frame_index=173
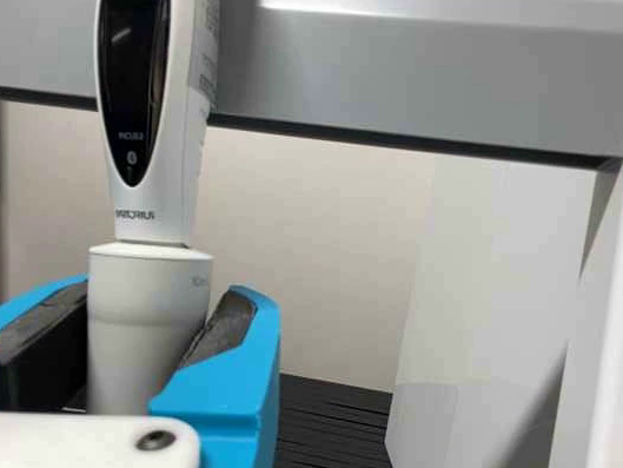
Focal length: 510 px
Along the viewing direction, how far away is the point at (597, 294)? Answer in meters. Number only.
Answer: 0.155
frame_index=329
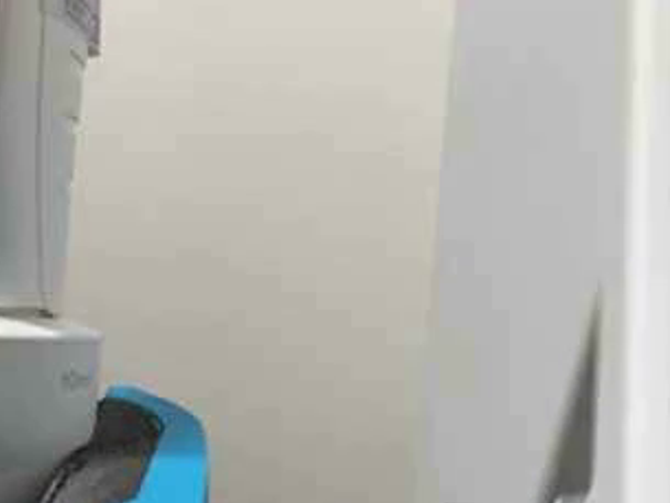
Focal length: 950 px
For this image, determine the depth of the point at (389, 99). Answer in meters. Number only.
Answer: 0.956
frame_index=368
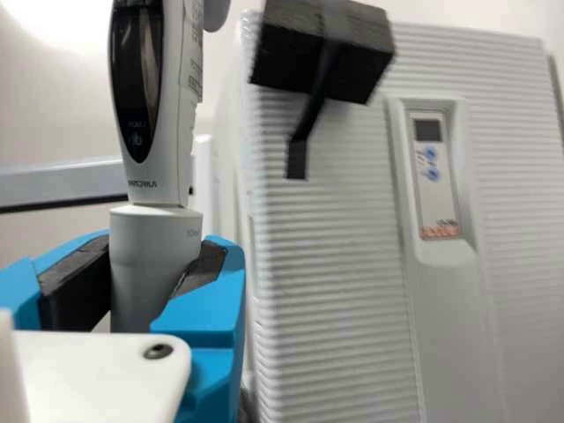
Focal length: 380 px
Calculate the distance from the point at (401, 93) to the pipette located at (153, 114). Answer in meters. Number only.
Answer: 0.311
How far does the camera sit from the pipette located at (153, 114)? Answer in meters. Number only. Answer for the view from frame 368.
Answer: 0.106
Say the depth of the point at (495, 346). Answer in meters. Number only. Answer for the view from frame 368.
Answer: 0.349
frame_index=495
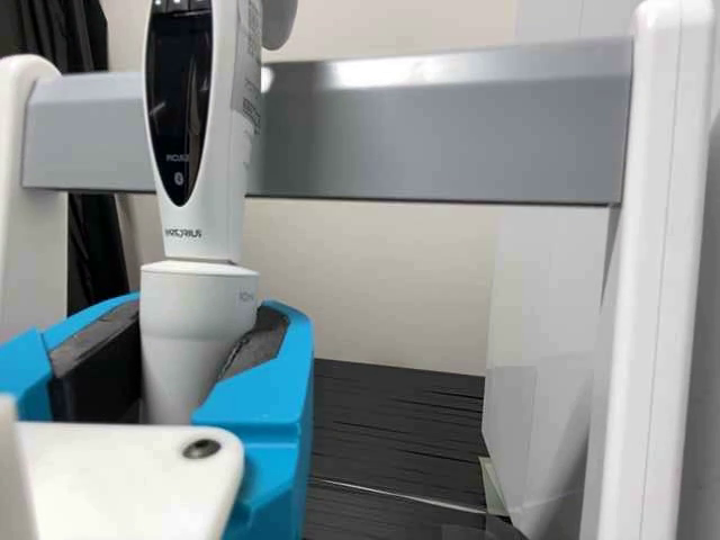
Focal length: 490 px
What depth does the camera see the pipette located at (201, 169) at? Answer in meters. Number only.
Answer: 0.110
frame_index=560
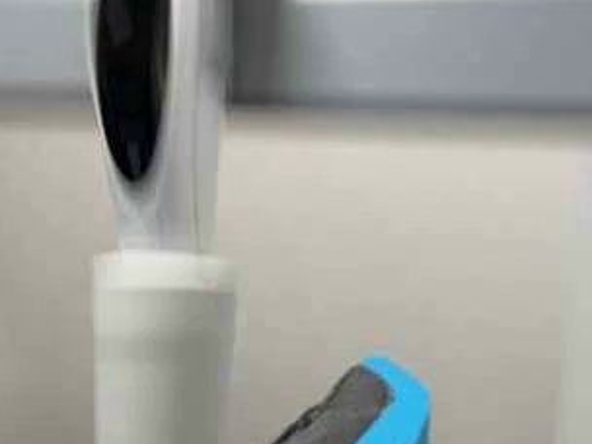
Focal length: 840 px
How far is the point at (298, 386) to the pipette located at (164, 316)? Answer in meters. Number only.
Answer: 0.786
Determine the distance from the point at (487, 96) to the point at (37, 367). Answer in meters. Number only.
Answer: 1.001
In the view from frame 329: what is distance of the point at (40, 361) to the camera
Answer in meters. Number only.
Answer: 0.105
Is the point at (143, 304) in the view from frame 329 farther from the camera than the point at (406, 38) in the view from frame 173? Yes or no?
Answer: Yes
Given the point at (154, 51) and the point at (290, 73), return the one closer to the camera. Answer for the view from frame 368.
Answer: point at (154, 51)
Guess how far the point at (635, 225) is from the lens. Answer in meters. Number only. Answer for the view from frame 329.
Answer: 0.237
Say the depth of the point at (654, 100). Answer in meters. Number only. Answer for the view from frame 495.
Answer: 0.145
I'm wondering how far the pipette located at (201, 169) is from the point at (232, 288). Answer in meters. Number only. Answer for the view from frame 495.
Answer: 0.027
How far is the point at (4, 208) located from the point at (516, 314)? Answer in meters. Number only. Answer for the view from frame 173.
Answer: 1.027
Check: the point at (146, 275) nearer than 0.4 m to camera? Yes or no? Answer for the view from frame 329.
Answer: No
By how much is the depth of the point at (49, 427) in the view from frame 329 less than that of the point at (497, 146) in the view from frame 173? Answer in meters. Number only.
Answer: 0.057
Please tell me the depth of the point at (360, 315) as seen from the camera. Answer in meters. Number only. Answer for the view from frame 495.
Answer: 0.934
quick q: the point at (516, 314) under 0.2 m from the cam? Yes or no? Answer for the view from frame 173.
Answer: No
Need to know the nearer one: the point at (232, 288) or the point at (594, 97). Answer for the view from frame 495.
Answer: point at (232, 288)
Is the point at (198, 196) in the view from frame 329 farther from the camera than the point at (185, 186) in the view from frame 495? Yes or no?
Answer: Yes
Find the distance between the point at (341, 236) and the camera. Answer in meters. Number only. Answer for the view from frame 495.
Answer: 0.906
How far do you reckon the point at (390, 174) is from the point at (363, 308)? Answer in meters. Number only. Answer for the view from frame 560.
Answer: 0.155
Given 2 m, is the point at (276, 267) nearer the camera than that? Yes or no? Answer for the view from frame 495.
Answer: Yes
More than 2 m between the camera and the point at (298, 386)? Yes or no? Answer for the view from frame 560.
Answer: No
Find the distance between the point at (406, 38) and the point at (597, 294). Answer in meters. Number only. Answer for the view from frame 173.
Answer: 0.100
